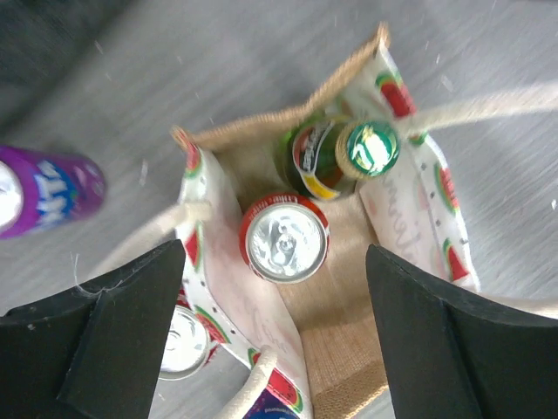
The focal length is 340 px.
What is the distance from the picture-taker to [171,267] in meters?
0.135

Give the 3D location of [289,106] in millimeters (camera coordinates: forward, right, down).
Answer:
(332, 11, -101)

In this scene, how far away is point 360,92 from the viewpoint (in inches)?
9.06

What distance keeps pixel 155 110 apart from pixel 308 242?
20.6cm

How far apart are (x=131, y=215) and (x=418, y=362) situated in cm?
30.4

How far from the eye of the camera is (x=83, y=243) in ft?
1.098

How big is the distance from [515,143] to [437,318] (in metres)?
0.345

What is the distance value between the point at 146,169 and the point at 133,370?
0.859 ft

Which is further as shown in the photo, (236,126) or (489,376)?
(236,126)

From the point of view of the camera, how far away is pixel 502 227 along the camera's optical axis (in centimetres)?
35.4

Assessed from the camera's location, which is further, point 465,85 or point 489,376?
point 465,85

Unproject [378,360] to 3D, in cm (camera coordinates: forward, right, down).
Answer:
(21.7, 6.4, 9.6)

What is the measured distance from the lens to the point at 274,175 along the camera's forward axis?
0.337 metres

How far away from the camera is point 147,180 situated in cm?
33.2

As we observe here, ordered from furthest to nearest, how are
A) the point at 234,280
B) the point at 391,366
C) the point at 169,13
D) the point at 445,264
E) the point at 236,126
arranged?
the point at 169,13 → the point at 234,280 → the point at 445,264 → the point at 236,126 → the point at 391,366

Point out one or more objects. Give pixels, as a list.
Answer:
- green bottle [336,157]
- canvas bag [253,133]

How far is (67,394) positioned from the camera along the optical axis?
0.230 ft

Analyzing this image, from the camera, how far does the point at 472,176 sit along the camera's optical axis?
0.347 metres
